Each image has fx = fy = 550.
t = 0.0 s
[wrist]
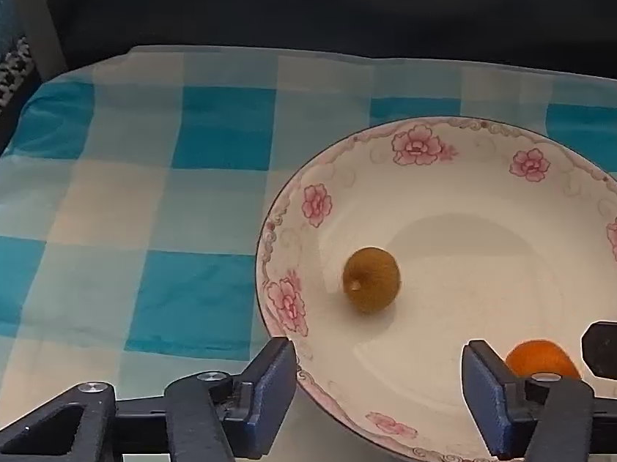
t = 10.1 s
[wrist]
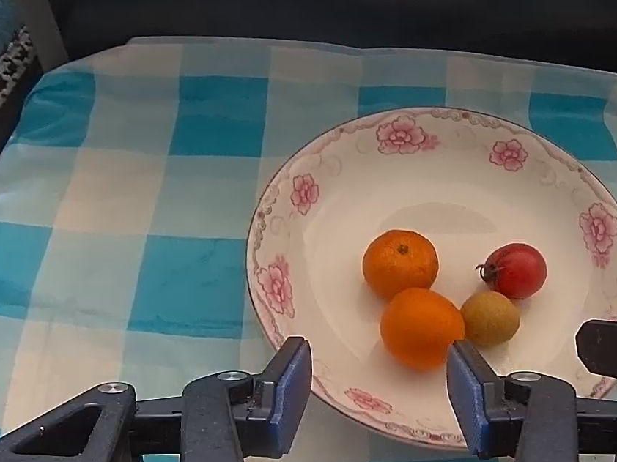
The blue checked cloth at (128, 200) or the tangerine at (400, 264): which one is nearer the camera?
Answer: tangerine
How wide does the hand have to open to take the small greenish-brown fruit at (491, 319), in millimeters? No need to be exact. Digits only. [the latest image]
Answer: 25
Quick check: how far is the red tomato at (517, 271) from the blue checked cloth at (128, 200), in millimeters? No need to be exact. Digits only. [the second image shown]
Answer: 210
